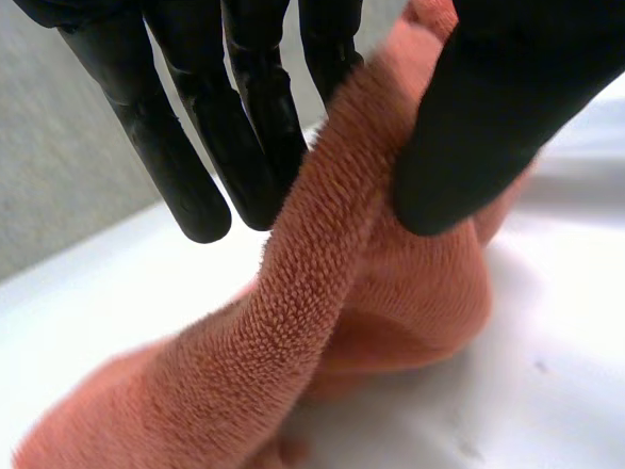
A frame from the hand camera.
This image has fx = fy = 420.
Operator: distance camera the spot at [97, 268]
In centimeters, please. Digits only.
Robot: 54.9
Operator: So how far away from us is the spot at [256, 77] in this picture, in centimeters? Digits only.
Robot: 13.9
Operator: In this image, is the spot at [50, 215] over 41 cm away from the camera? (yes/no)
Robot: Yes
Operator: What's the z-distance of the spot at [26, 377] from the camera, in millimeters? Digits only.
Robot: 366
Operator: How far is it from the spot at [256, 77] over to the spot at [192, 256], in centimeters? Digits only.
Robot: 36.4
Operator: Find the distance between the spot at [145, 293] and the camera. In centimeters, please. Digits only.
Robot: 43.6
